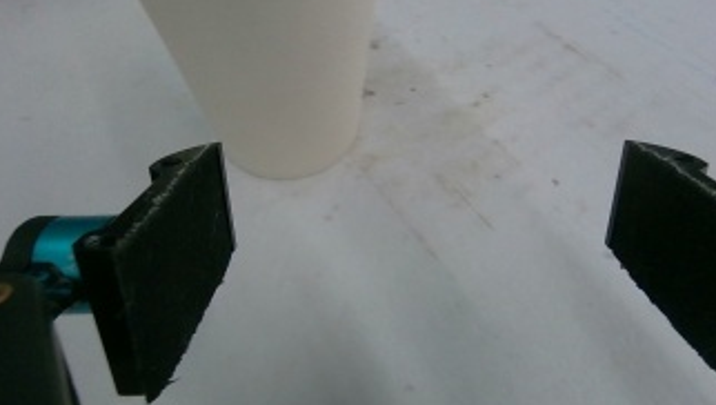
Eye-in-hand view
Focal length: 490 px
Depth of the cup seen at (270, 43) from the viewer? A rough figure will do.
12 cm
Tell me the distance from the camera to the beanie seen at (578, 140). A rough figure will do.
No beanie in view, so I can't say.
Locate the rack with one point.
No rack in view, so I can't say.
